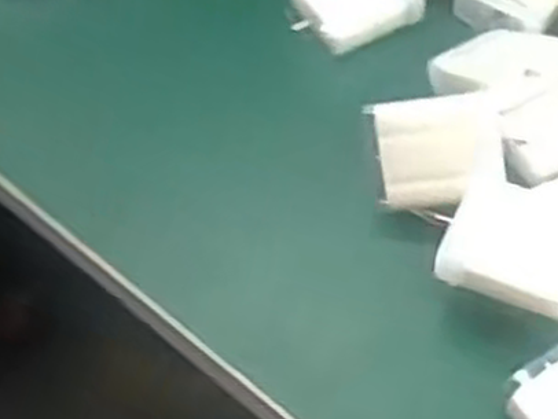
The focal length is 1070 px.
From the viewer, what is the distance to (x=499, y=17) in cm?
46.9

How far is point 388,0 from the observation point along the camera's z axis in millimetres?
466

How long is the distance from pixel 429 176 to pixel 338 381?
0.277 feet

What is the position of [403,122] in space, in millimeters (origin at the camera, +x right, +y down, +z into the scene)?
(47, -33, 401)

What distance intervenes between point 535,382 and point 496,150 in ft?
0.294

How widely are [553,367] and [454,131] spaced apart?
0.319ft

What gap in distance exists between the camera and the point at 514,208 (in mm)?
384

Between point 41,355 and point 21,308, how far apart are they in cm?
6.4

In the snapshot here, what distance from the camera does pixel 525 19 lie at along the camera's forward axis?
18.21 inches

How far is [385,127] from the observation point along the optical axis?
40.1 cm

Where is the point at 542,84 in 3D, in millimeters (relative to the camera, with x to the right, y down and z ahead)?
(104, -49, 416)

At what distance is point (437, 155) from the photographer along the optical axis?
40.3 cm

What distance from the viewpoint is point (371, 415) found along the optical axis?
37.6cm

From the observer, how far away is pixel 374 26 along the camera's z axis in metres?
0.464

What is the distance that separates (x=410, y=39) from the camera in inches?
18.54

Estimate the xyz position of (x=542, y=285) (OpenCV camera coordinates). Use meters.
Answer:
(0.091, 0.026, 0.369)
